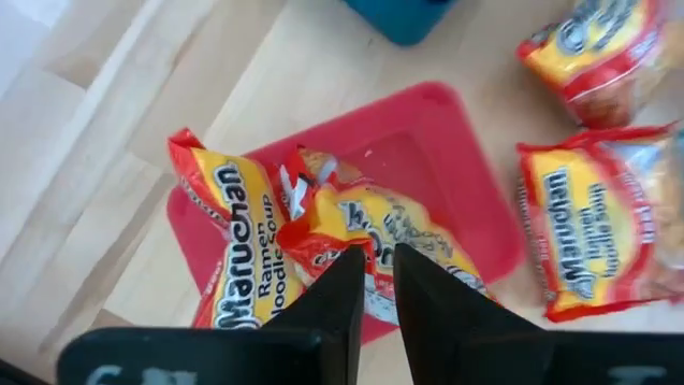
Estimate the camera's range to the point at <166, 127>. Reply in plain English.
=> The z-distance from the camera to the point at <166, 127> is 263 millimeters.
Estimate the camera's range to the point at <537, 100>. Reply in plain English.
=> The z-distance from the camera to the point at <537, 100> is 291 millimeters.
Estimate the camera's range to the pink bin located at <470, 203>. Reply in plain English.
=> The z-distance from the camera to the pink bin located at <470, 203> is 250 millimeters.
Estimate the camera's range to the point at <62, 325>. Reply in plain English.
=> The z-distance from the camera to the point at <62, 325> is 241 millimeters.
Estimate the camera's range to the point at <310, 228>. Reply in plain English.
=> The z-distance from the camera to the point at <310, 228> is 134 millimeters.
Estimate the camera's range to the point at <497, 43>. Reply in plain English.
=> The z-distance from the camera to the point at <497, 43> is 294 millimeters.
Can you estimate how far the pink bin located at <470, 203> is from the point at <497, 43>? Reply in plain English.
=> Going straight from the point at <497, 43> to the pink bin located at <470, 203> covers 147 millimeters.
Is distance camera to the point at <572, 187> smaller than 400 millimeters? Yes or no?
=> yes
